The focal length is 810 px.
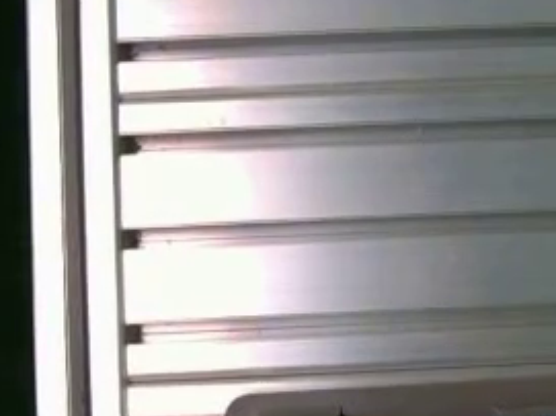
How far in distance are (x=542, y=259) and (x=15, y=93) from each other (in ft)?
3.556

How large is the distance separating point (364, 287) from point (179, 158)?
0.311ft

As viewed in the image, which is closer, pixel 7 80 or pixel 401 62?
pixel 401 62

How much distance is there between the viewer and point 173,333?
1.141 feet

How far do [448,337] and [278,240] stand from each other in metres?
0.082

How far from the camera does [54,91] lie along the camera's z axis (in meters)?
0.369

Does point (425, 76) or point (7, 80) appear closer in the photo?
point (425, 76)

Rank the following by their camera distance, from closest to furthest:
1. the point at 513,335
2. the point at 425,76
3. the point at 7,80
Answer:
the point at 513,335
the point at 425,76
the point at 7,80

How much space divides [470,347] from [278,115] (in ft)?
0.416

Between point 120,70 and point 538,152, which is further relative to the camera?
point 120,70

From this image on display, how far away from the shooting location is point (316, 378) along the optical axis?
0.334 meters

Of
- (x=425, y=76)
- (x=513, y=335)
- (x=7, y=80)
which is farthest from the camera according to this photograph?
(x=7, y=80)

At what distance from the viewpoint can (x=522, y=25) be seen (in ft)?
1.128

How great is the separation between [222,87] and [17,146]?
0.973m

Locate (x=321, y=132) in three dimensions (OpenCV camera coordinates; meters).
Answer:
(0.019, -0.032, 0.350)

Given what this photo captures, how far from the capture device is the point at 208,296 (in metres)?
0.347

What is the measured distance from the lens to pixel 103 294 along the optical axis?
13.90 inches

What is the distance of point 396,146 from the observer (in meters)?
0.344

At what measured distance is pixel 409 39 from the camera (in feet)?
1.150

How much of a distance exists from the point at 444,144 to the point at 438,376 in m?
0.097

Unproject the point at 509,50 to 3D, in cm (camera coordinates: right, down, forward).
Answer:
(9.8, -6.7, 34.3)

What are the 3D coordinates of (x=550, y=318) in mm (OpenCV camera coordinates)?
(113, 45, 323)

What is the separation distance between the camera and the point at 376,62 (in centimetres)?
35.1
